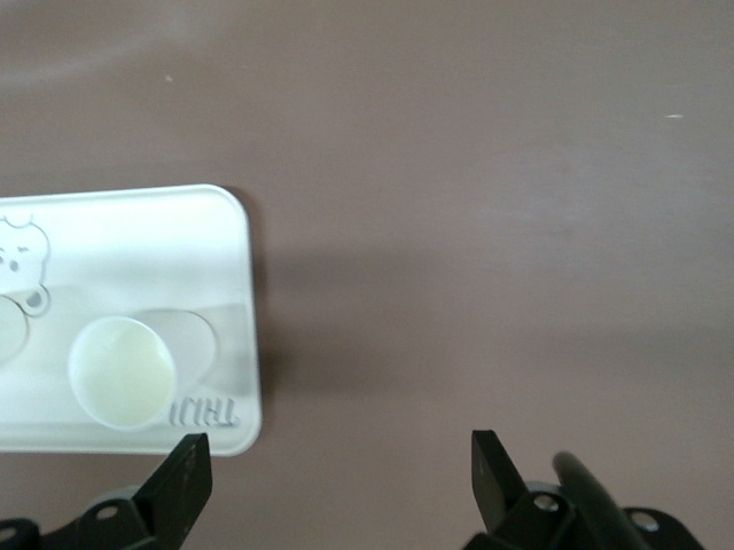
Distance the end effector must still advance to come level with the tray at column 172, row 228? approx. 0.208 metres
Does the end effector need a leftward or rightward shift to align with the tray at column 172, row 228? left
vertical offset, wrist-cam image, gripper line to the tray at column 172, row 228 0.076 metres up
